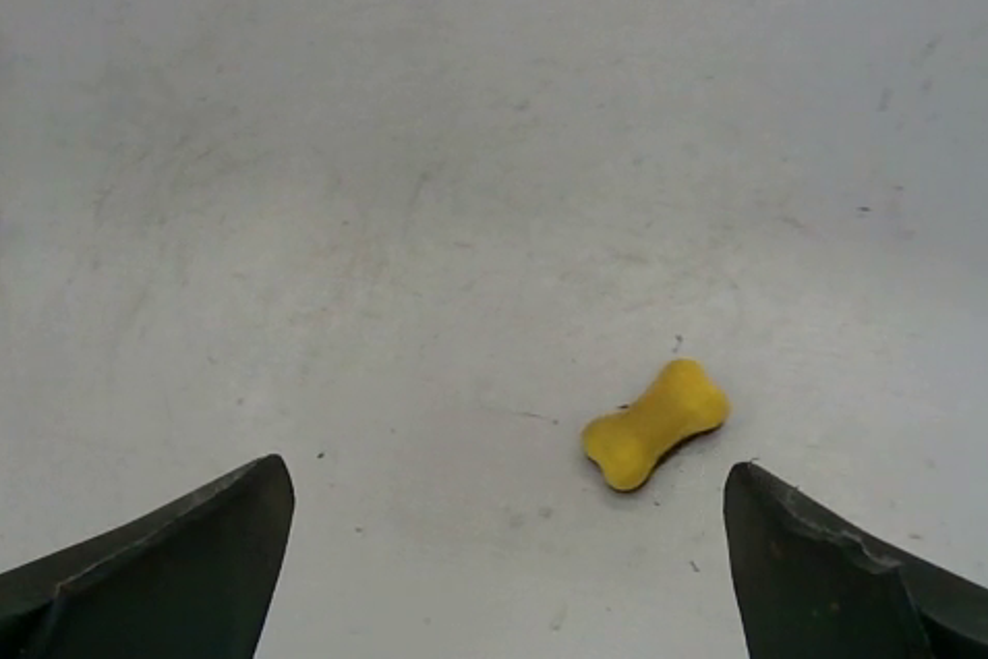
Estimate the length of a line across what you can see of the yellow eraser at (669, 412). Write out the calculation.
Real size ~ 7.1 cm
Edge pixels: (599, 466), (712, 381)
Apparent size = sqrt((712 - 599)**2 + (466 - 381)**2) = 141 px
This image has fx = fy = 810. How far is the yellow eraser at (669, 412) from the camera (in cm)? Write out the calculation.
Distance from the camera = focal length * real size / apparent size = 810 * 7.1 / 141 = 40.8 cm
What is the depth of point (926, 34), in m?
0.46
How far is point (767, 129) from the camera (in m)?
0.46
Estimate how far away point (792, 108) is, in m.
0.46
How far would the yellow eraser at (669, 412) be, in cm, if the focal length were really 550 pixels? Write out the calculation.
Distance from the camera = focal length * real size / apparent size = 550 * 7.1 / 141 = 27.7 cm
